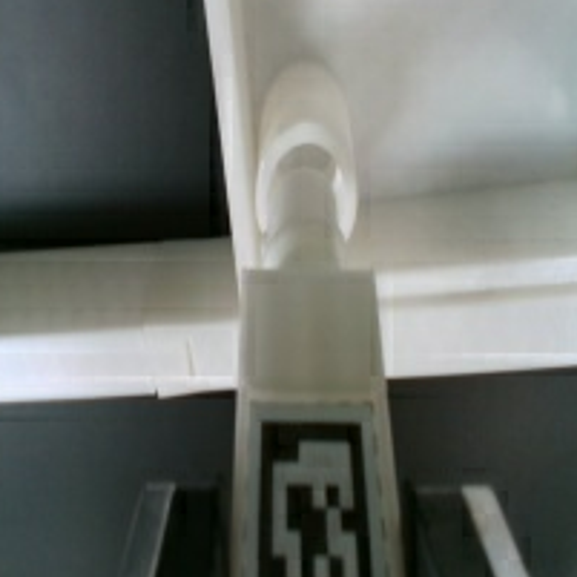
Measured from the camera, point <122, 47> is 15.9 cm away.
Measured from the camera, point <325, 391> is 8.1 cm away.
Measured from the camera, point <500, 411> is 22.3 cm away.
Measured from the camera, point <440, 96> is 16.1 cm away.
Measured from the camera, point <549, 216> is 16.3 cm away.
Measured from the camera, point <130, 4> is 15.4 cm away.
